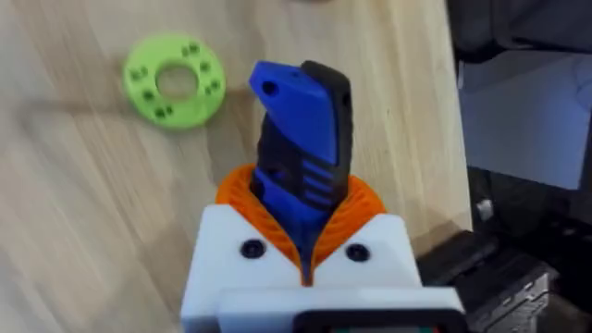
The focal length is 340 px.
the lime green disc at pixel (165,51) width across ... 8.8 cm
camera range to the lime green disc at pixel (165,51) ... 30.3 cm
